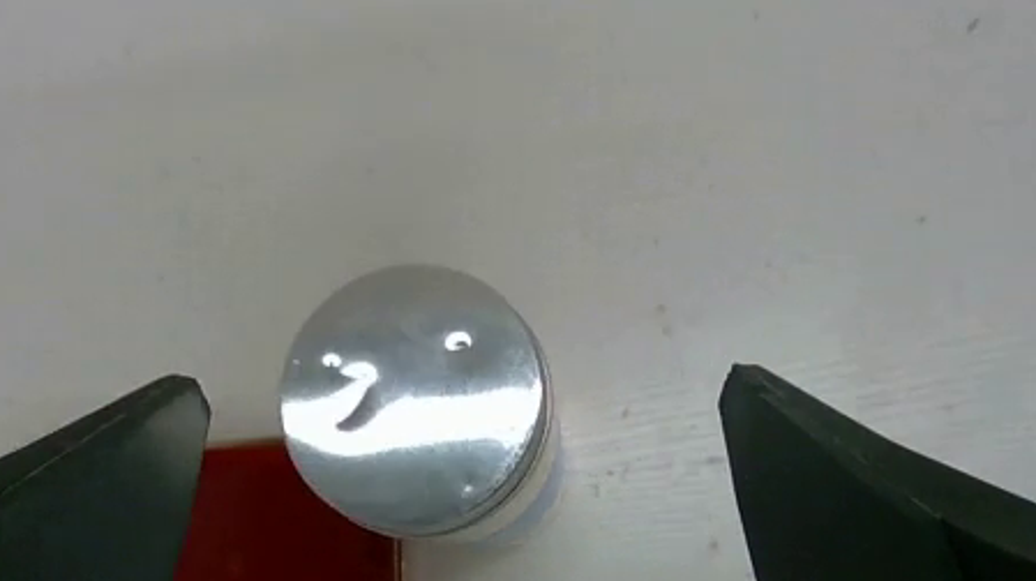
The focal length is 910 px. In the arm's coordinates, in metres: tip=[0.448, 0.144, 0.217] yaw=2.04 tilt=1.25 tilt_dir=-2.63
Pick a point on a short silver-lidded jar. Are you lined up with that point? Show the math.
Short silver-lidded jar: pixel (418, 395)
Going straight down, the gripper lands at: (496, 444)
Offset right in the image ≈ -0.016 m
Offset up in the image ≈ 0.010 m
Image right, in the arm's axes = (cos(yaw), sin(yaw)) = (cos(2.04), sin(2.04)) = (-0.452, 0.892)
Image up, in the arm's axes = (-sin(yaw), cos(yaw)) = (-0.892, -0.452)
Move = offset right × image right + offset up × image up = -0.016 × (-0.452, 0.892) + 0.010 × (-0.892, -0.452) = (-0.002, -0.019) m
Goal = tip + move = (0.448, 0.144) + (-0.002, -0.019) = (0.446, 0.125) m
Length of the move = √((-0.002)² + (-0.019)²) = 0.019 m
Lined up (within 0.02 m)? 0.019 < 0.02, so yes
